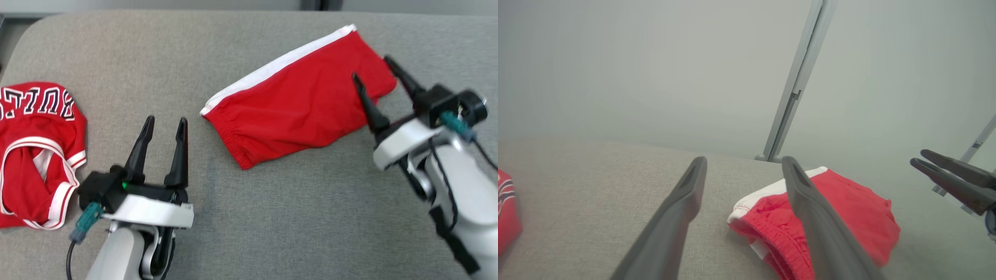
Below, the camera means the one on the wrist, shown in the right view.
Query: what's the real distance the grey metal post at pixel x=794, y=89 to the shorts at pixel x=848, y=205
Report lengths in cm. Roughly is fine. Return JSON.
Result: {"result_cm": 45}
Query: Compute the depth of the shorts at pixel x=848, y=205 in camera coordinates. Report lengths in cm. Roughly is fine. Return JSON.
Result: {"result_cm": 30}
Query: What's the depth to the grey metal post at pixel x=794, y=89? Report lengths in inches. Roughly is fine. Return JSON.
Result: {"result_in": 25}
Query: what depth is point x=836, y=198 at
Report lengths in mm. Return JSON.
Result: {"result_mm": 324}
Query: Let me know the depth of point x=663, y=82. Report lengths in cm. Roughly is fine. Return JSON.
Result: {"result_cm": 56}
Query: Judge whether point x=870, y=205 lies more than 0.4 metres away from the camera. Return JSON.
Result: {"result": false}
